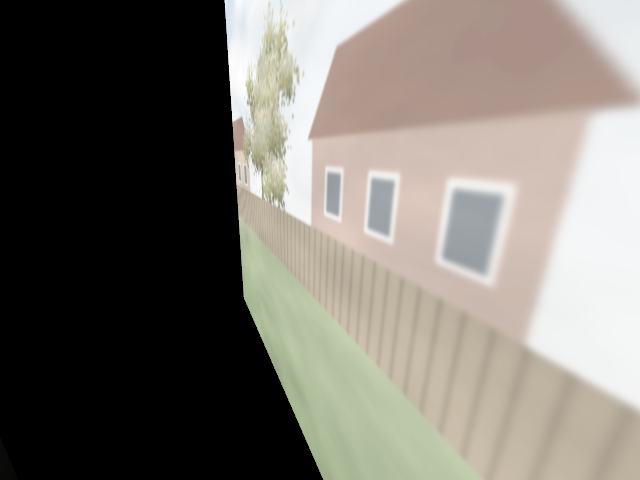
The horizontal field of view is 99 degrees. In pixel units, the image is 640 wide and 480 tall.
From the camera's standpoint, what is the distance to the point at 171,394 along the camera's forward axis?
255.8 centimetres

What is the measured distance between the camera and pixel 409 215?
930 mm

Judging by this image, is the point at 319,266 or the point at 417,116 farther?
the point at 319,266

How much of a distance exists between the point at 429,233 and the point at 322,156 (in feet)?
2.64

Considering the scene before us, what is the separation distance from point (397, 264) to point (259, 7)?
235.3cm

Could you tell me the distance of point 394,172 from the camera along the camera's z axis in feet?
3.19

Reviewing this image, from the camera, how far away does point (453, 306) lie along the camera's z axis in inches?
31.86

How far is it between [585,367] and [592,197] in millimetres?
337

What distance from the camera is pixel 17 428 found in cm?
221.0

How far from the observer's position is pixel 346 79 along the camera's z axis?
3.865 ft

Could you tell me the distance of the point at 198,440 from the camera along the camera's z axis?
215.4cm

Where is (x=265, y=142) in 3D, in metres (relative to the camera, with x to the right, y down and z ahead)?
(-0.480, -0.859, 2.389)

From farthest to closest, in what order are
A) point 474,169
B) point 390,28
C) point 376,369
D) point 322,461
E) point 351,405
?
point 322,461
point 351,405
point 376,369
point 390,28
point 474,169

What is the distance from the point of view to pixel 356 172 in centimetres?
118.6

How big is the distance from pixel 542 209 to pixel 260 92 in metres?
2.38

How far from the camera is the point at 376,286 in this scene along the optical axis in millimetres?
1145

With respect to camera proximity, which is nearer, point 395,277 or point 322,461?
point 395,277

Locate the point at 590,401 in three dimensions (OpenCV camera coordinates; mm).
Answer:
(540, 323, 542)

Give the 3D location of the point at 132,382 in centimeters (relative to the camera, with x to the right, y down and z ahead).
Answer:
(-185.2, 140.7, 267.9)

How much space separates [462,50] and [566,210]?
474 millimetres

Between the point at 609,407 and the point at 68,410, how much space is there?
352.2 centimetres

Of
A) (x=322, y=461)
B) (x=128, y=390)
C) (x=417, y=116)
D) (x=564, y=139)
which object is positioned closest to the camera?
(x=564, y=139)

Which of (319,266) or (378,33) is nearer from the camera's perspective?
(378,33)
